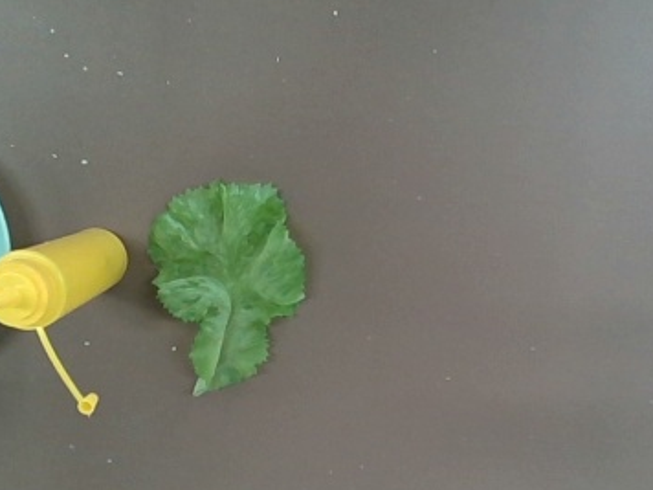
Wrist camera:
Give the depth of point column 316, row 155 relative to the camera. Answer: approx. 53.7cm
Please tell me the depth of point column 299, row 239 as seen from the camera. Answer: approx. 54.7cm
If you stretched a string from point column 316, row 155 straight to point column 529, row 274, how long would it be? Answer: approx. 18.7cm
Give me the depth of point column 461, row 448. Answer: approx. 57.0cm
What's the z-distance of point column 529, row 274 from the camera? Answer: approx. 55.0cm
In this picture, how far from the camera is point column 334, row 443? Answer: approx. 57.0cm
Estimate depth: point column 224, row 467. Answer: approx. 57.3cm
